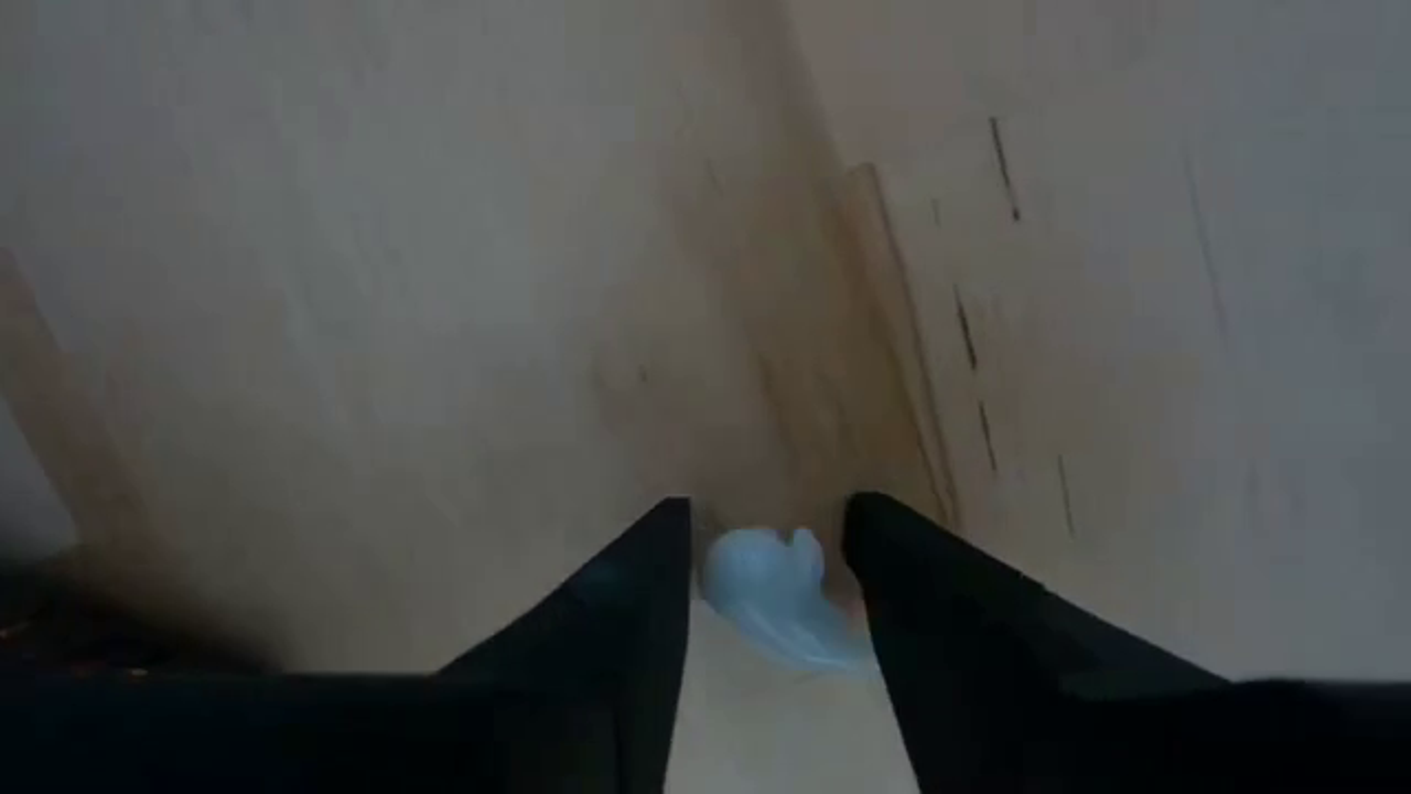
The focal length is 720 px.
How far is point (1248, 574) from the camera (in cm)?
9.4
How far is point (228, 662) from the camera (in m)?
0.109
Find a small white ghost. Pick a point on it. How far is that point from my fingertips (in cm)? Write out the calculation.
Where the fingertips would meet: at (782, 521), depth ≈ 10.9 cm
Small white ghost: at (770, 594), depth ≈ 9.3 cm
Ahead = object depth − fingertip depth = 9.3 − 10.9 = -1.6 cm
Right of the fingertips ≈ -0.3 cm
Down from the fingertips ≈ 0.7 cm
Straight-line distance = √(ahead² + right² + down²) = √((-1.6)² + (-0.3)² + 0.7²) = 1.8 cm
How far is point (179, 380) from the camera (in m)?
0.098
